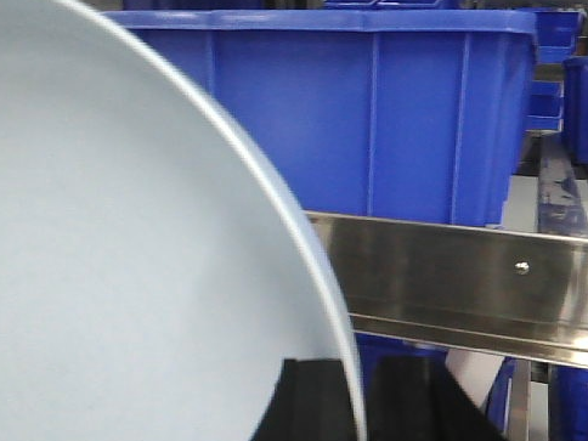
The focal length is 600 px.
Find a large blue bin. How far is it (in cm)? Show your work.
Location: (334, 109)
Edge pixels: (321, 10), (321, 210)
Size in the image = 210 - 10 = 200 px
Actual size ≈ 14.7 cm
Distance from the camera = focal length · actual size / size in the image = 600 · 14.7 / 200 = 44.1 cm
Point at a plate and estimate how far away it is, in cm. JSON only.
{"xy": [116, 280], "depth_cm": 14.8}
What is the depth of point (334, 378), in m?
0.106
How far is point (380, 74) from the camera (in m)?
0.428
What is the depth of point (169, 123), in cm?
12.6
